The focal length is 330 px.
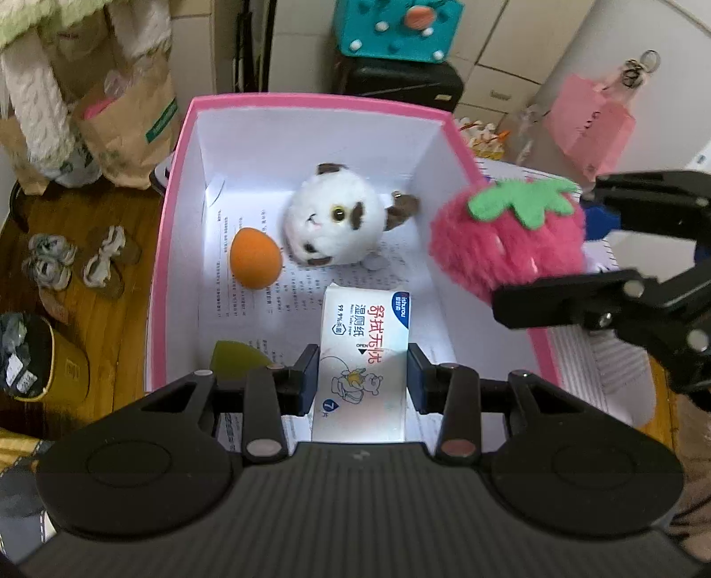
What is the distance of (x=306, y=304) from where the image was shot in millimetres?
258

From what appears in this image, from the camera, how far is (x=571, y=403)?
0.073 m

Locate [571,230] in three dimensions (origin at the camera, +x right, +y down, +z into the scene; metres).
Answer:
(0.075, -0.015, 0.100)

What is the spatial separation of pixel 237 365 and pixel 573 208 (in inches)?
7.79

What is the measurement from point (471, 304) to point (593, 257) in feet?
0.951

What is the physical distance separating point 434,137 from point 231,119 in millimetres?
169

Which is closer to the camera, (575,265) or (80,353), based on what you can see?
(575,265)

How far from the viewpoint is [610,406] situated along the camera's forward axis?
284 millimetres

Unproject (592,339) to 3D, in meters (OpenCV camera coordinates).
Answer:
(0.279, 0.078, 0.320)

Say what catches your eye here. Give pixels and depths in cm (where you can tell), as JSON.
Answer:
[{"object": "yellow bin", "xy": [53, 369]}, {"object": "pink box", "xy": [173, 186], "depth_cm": 15.7}, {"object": "green sponge", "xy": [235, 358], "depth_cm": 19.5}, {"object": "orange sponge egg", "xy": [254, 258], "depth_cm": 23.2}, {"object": "white plush animal", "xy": [333, 222], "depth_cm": 22.4}]

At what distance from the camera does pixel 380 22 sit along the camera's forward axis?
2.031ft

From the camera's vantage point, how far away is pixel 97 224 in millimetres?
886

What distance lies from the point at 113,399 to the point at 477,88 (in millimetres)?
1571

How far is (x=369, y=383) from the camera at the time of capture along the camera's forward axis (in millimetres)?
146

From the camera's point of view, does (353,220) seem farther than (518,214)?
Yes

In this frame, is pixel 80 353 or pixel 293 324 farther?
pixel 80 353

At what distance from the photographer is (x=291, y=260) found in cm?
27.3

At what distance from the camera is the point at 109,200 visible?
93.3cm
